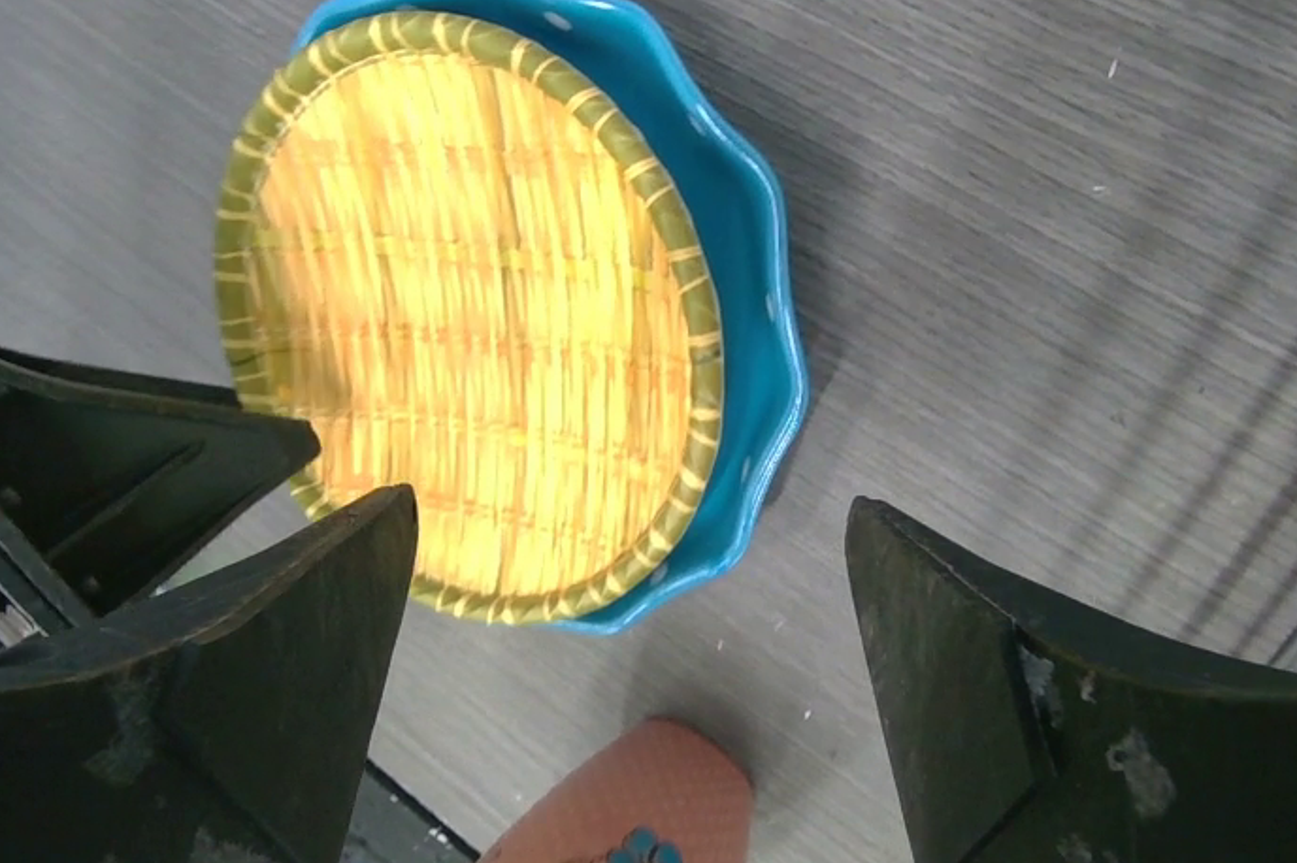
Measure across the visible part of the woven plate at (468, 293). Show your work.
True size ≈ 17.2 cm
Edge pixels: (317, 40), (624, 590)
Size in the image = √((624 − 317)² + (590 − 40)²) = 630 px
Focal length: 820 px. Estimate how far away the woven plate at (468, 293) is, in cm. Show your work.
Depth = focal length × true size ÷ size in the image = 820 × 17.2 ÷ 630 = 22.4 cm
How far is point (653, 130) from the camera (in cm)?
19.7
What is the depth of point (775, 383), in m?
0.206
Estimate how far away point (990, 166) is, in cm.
18.9
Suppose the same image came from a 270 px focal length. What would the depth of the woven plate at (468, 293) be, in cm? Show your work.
Depth = focal length × true size ÷ size in the image = 270 × 17.2 ÷ 630 = 7.4 cm
